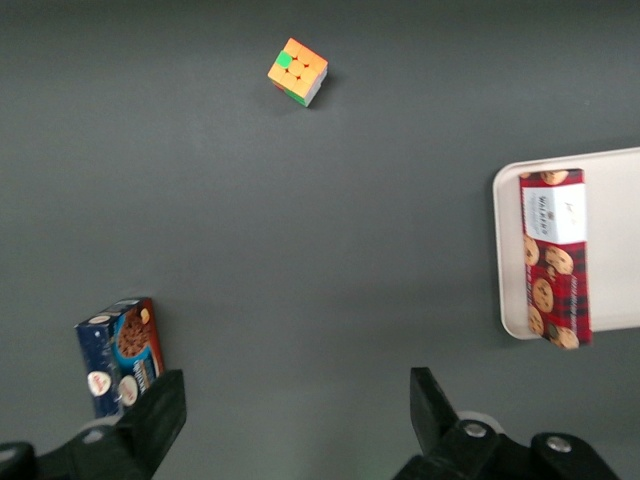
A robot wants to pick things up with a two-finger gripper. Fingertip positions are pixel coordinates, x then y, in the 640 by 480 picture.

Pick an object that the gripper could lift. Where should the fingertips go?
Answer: [[274, 59], [323, 91]]

